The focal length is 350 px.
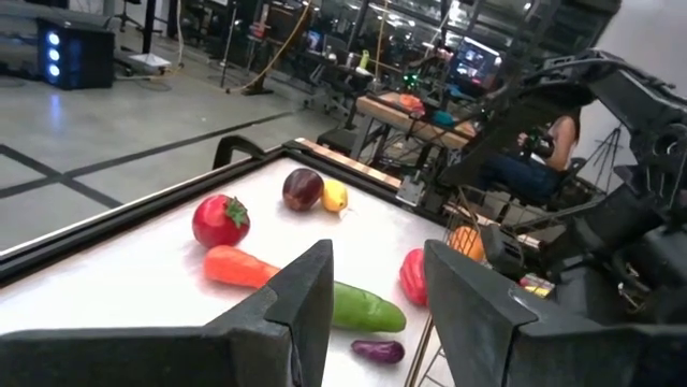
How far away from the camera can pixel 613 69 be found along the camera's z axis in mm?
401

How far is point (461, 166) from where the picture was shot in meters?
0.678

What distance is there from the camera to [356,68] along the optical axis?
339.8 cm

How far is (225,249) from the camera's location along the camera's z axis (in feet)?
1.279

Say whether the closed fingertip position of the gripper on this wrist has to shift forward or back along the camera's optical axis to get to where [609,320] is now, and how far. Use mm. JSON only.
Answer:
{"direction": "forward", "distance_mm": 189}

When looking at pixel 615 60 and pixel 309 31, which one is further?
pixel 309 31

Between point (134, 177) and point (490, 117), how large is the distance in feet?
6.550

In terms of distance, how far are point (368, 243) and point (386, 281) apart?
0.307 feet

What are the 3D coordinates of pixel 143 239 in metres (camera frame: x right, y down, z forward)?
(-0.247, 0.051, 0.419)

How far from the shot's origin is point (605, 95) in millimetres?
396

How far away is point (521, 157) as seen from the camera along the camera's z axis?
6.445 ft

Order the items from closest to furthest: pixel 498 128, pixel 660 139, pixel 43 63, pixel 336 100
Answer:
pixel 660 139 → pixel 498 128 → pixel 43 63 → pixel 336 100

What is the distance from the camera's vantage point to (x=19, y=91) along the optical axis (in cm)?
239.4

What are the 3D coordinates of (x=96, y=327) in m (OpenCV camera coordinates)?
(-0.223, 0.116, 0.305)

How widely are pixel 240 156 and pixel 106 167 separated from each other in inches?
65.95

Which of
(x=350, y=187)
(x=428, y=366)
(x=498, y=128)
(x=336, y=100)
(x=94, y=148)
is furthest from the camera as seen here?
(x=336, y=100)

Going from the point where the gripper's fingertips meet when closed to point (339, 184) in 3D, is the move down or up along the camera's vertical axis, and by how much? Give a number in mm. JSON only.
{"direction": "up", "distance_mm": 43}

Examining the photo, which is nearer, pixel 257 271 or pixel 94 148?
pixel 257 271

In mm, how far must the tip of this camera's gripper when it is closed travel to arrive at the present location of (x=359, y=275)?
406

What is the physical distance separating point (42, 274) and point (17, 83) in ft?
10.291

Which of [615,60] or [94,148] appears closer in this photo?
[615,60]

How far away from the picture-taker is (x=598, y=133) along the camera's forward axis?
359.9cm

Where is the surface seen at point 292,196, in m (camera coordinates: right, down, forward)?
(-0.093, -0.001, 0.593)

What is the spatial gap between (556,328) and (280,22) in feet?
13.000

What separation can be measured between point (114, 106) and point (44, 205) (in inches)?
57.16

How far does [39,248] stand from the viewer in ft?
1.126

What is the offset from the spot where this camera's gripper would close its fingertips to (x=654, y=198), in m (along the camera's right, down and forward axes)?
(0.256, -0.018, 0.188)
